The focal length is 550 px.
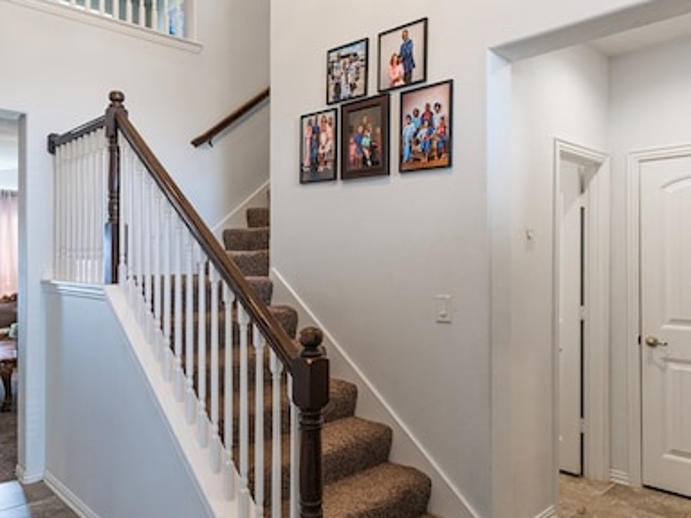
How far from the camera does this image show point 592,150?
3526mm

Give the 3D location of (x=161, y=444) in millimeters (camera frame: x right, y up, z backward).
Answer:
(-776, -781, -2319)

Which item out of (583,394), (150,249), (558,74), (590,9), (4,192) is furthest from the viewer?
(4,192)

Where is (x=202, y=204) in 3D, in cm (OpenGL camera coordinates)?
(-110, 42, -423)

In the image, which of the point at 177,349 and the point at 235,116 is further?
the point at 235,116

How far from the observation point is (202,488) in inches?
81.9

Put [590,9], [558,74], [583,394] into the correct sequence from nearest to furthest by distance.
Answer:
1. [590,9]
2. [558,74]
3. [583,394]

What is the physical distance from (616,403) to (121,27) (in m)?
4.17

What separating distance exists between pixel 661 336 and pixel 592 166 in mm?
1153

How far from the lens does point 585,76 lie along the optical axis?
135 inches

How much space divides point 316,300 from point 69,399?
1535 mm

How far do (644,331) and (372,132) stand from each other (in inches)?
86.4

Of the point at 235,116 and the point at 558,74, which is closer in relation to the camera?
the point at 558,74

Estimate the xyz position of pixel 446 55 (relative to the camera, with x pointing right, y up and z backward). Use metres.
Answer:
(0.48, 0.97, -2.64)

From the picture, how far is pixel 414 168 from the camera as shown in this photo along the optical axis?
276cm

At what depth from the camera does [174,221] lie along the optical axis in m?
2.46

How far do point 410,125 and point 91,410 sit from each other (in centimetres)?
224

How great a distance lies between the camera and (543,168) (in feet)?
10.2

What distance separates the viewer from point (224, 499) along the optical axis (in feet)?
6.84

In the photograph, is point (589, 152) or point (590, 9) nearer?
point (590, 9)

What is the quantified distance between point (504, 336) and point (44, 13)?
3.36m

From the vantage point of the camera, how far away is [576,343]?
377 centimetres

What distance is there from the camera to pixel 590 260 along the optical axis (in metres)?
3.76
